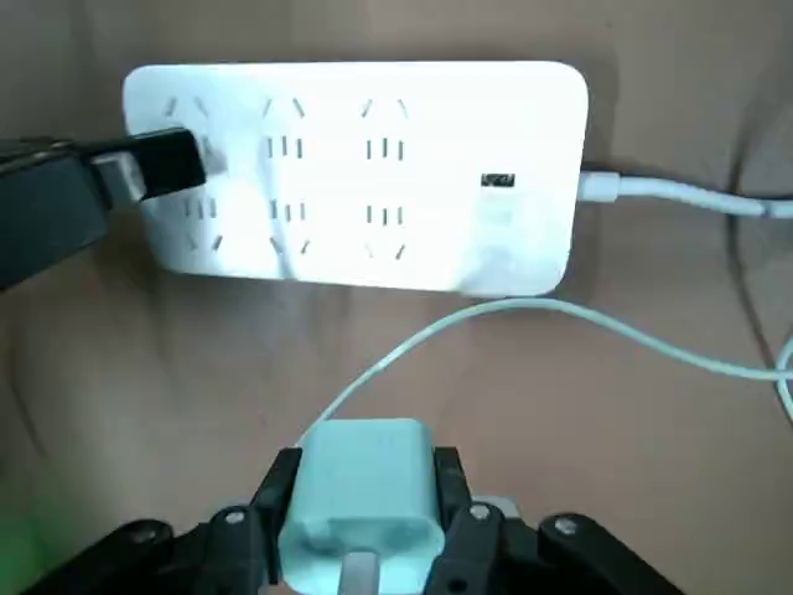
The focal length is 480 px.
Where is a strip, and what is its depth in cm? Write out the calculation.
Pixel: (433, 113)
Opposite edges: (125, 179), (578, 179)
Span in the image = 578 − 125 = 453 px
Physical span ≈ 16.1 cm
Depth = focal length × physical span ÷ span in the image = 480 × 16.1 ÷ 453 = 17.1 cm
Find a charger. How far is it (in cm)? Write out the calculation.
Pixel: (359, 489)
Opposite edges: (288, 506), (439, 506)
Span in the image = 439 − 288 = 151 px
Physical span ≈ 3.8 cm
Depth = focal length × physical span ÷ span in the image = 480 × 3.8 ÷ 151 = 12.1 cm
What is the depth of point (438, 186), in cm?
18.5
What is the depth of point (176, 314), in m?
0.257
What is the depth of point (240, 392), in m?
0.268
